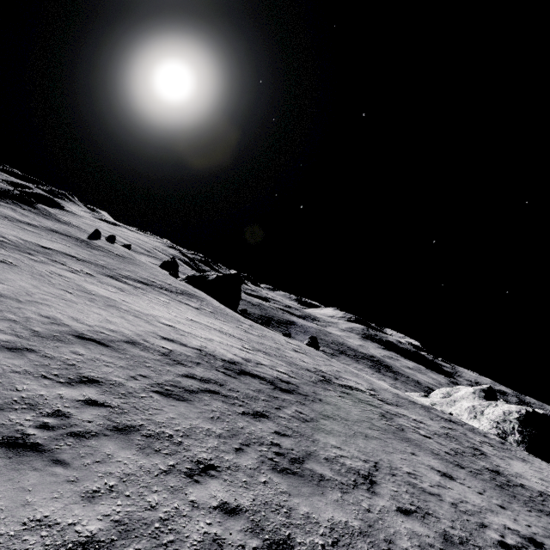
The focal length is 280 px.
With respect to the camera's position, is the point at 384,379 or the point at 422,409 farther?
the point at 384,379

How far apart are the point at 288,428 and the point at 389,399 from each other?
16.2m

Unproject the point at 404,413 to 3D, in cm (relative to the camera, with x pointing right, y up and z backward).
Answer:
(940, -1009, -1998)

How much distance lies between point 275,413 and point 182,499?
19.7 feet

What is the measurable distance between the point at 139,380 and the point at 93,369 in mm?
1376

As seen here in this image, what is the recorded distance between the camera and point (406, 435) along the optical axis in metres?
15.4

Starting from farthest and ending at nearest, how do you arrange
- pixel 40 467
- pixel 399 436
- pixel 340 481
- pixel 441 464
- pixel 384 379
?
pixel 384 379 → pixel 399 436 → pixel 441 464 → pixel 340 481 → pixel 40 467

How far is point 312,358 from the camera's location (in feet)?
84.8

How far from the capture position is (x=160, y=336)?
548 inches

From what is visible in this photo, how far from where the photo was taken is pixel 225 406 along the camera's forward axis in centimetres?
964

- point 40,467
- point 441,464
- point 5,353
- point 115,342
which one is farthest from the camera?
point 441,464

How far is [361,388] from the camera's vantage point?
22.1 m

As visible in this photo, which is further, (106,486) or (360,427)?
(360,427)

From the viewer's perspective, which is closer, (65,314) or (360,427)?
(65,314)

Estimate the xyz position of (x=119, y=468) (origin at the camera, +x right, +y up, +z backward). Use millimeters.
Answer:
(-3022, -3755, -5328)

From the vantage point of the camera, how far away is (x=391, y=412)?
18781mm

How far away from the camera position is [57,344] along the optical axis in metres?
8.85

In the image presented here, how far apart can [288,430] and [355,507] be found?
125 inches

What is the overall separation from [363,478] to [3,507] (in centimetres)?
908

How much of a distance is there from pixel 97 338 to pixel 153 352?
2.14m

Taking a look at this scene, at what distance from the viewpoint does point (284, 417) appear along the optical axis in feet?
35.9

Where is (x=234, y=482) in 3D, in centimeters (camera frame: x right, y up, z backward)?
(-93, -475, -629)

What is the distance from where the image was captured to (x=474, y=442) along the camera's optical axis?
20.5 m
